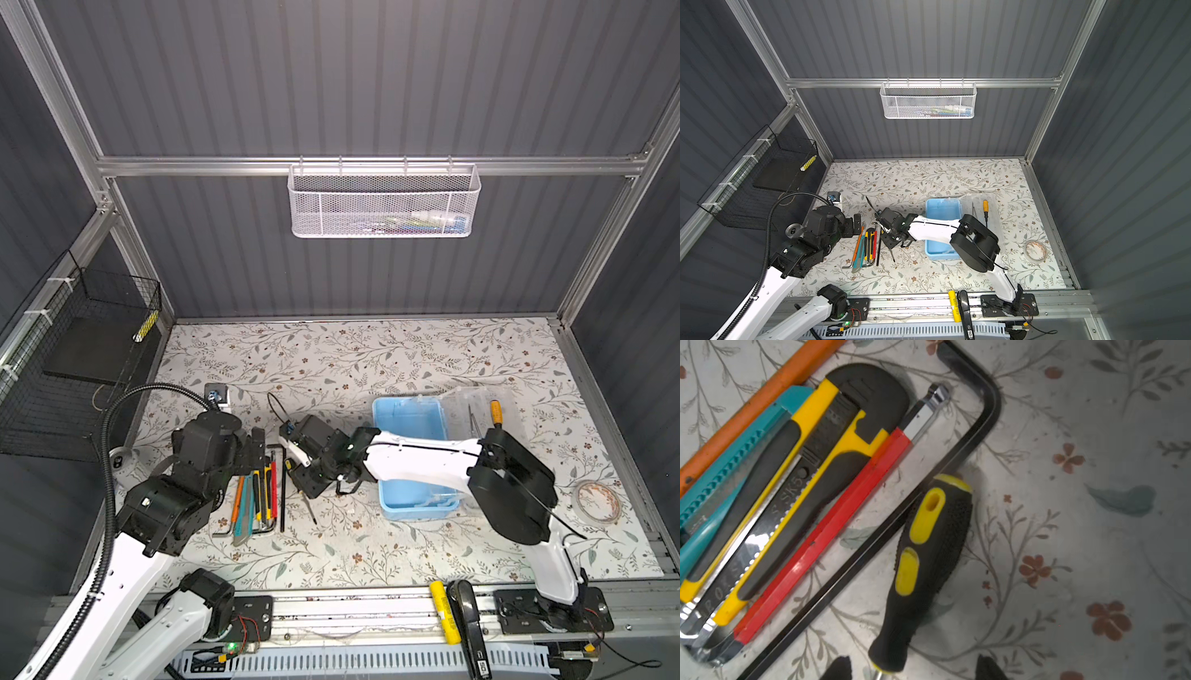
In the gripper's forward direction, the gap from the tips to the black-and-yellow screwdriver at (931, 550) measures 1.2 in.
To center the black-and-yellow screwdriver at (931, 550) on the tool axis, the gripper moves 0.3 in to the right and 1.1 in up.
